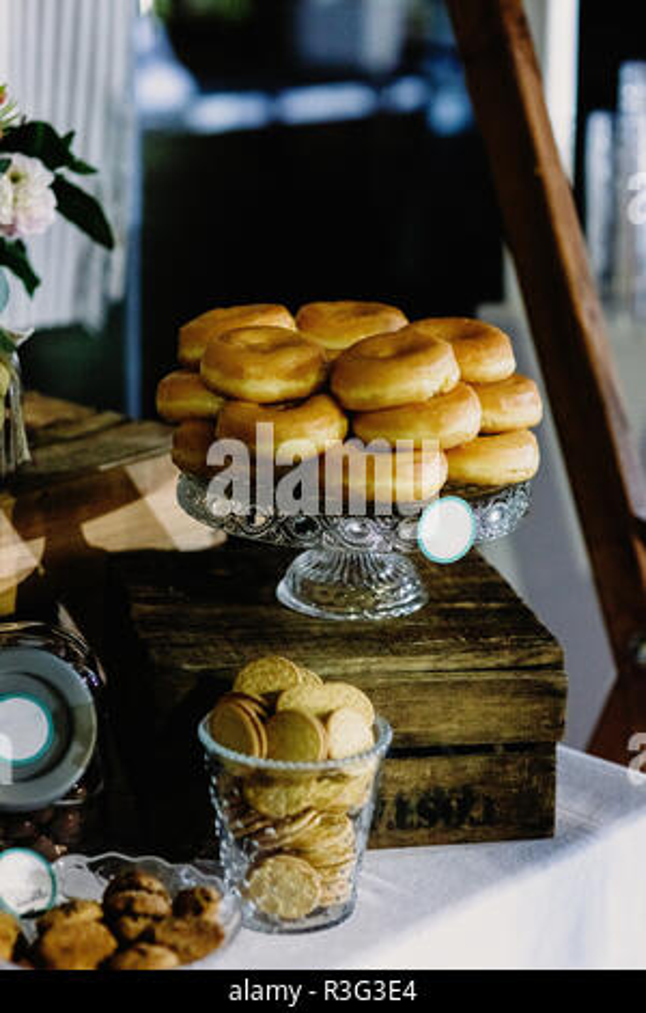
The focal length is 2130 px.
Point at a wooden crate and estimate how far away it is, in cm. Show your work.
Pixel: (408, 671)
Opposite edges: (110, 649), (563, 727)
Span in pixels = sqrt((563 - 110)^2 + (727 - 649)^2) = 460 px
Real span: about 32.0 cm
Depth = focal length * real span / span in pixels = 2130 * 32.0 / 460 = 148.2 cm
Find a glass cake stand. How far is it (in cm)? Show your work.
Pixel: (349, 548)
Opposite edges: (181, 505), (504, 535)
Span in pixels = sqrt((504 - 181)^2 + (535 - 505)^2) = 324 px
Real span: about 24.0 cm
Depth = focal length * real span / span in pixels = 2130 * 24.0 / 324 = 157.8 cm
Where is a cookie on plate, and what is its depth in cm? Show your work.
Pixel: (74, 947)
Opposite edges: (33, 951), (115, 940)
Span in pixels = sqrt((115 - 33)^2 + (951 - 940)^2) = 83 px
Real span: about 5.0 cm
Depth = focal length * real span / span in pixels = 2130 * 5.0 / 83 = 128.3 cm
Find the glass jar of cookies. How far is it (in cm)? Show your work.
Pixel: (293, 830)
Opposite edges: (291, 712), (296, 932)
Span in pixels = sqrt((296 - 291)^2 + (932 - 712)^2) = 220 px
Real span: about 13.9 cm
Depth = focal length * real span / span in pixels = 2130 * 13.9 / 220 = 134.6 cm
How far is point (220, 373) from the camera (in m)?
1.519
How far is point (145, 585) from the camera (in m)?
1.616
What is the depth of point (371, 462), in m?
1.472
